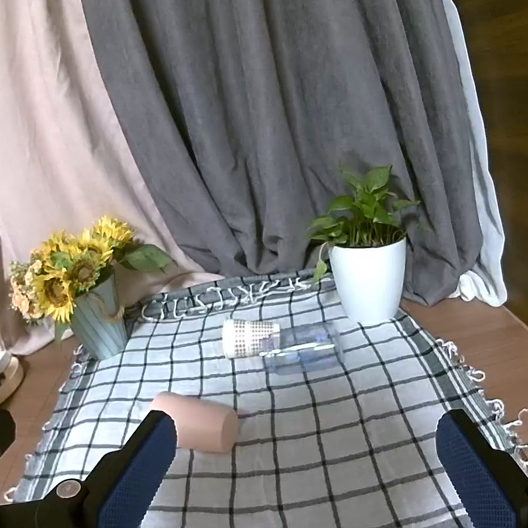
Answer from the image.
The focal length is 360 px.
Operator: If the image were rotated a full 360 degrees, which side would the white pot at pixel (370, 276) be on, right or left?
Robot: right
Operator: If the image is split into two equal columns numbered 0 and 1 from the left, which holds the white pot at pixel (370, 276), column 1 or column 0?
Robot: column 1
